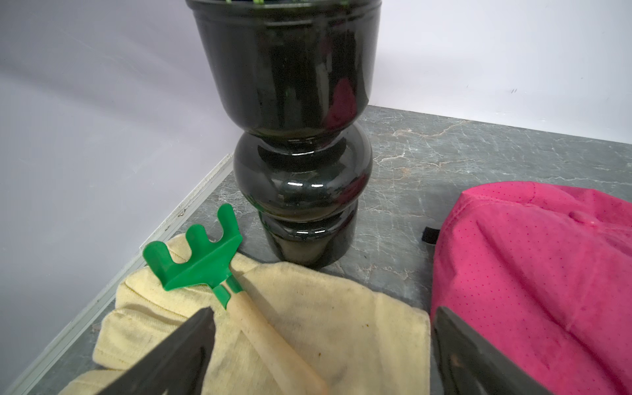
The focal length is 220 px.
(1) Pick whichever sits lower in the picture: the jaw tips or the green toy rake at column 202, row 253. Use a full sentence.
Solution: In the picture, the jaw tips appear lower than the green toy rake at column 202, row 253.
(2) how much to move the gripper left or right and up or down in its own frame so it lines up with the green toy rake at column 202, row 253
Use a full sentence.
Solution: The sideways and vertical offset from the gripper's axis to the green toy rake at column 202, row 253 is 10.6 centimetres to the left and 4.8 centimetres down.
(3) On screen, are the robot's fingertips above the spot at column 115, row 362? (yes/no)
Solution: Yes.
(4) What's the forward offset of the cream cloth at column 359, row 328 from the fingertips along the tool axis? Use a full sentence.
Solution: Along the gripper's pointing direction, the cream cloth at column 359, row 328 lies ahead of the fingertips by 4.5 centimetres.
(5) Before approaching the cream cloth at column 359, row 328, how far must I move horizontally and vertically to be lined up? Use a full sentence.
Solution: To point right at the cream cloth at column 359, row 328, I need to shift 3.1 centimetres to the right and 7.2 centimetres down.
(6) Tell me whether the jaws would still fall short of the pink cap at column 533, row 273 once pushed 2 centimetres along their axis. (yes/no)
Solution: Yes
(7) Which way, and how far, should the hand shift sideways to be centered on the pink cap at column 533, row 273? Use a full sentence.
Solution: Seen from the wrist camera, the pink cap at column 533, row 273 is offset from the fingertips by 13.7 centimetres to the right.
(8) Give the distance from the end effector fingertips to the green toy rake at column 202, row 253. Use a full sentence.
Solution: The green toy rake at column 202, row 253 is located 15.1 centimetres from the end effector's fingertips.
